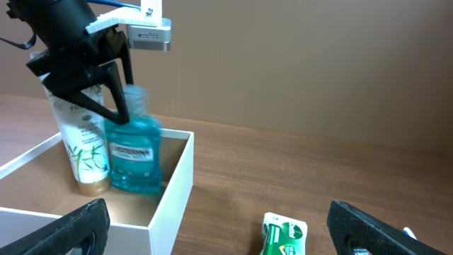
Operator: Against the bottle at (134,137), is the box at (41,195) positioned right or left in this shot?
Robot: left
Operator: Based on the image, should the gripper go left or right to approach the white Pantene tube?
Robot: left
